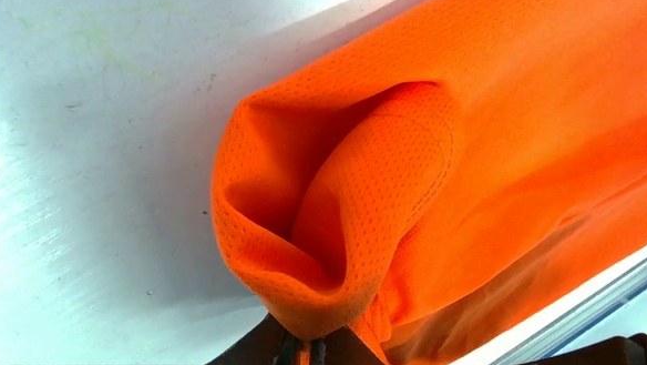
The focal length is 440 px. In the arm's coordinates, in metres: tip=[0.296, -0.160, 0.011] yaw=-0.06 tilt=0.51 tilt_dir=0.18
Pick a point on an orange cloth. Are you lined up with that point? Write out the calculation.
Orange cloth: at (413, 192)
Spot straight below the gripper: (306, 287)
Offset right in the picture ≈ 0.015 m
Offset up in the picture ≈ 0.055 m
Picture right, in the arm's axes = (cos(yaw), sin(yaw)) = (cos(-0.06), sin(-0.06)) = (0.998, -0.060)
Picture up, in the arm's axes = (-sin(yaw), cos(yaw)) = (0.060, 0.998)
Move = offset right × picture right + offset up × picture up = 0.015 × (0.998, -0.060) + 0.055 × (0.060, 0.998) = (0.018, 0.054) m
Target = tip + move = (0.296, -0.160) + (0.018, 0.054) = (0.314, -0.106) m
Length of the move = √(0.018² + 0.054²) = 0.057 m
Lined up (within 0.02 m)? 0.057 ≥ 0.02, so no
